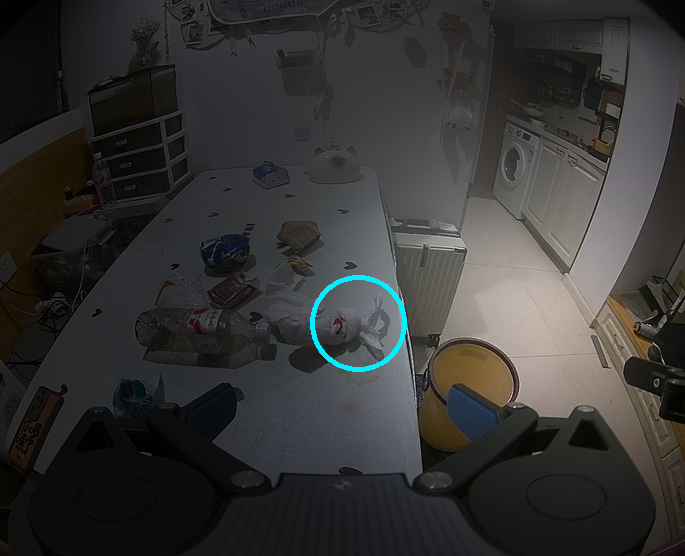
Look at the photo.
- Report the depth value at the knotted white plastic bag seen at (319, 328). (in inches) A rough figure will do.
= 18
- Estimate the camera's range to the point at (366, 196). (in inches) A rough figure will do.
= 36
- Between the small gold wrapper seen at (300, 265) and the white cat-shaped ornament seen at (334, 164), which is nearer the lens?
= small gold wrapper
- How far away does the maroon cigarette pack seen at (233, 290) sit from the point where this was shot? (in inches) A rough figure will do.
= 22
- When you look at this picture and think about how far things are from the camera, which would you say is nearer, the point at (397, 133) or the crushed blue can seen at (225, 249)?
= crushed blue can seen at (225, 249)
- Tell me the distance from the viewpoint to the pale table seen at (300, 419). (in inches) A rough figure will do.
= 16
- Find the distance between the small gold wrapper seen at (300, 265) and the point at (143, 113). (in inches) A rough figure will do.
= 34
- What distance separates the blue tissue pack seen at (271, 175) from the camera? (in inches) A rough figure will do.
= 37
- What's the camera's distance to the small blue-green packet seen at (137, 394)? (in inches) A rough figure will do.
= 14
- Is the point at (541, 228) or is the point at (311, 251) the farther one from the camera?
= point at (541, 228)
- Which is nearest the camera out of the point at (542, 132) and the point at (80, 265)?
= point at (80, 265)
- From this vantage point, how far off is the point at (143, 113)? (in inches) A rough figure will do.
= 31
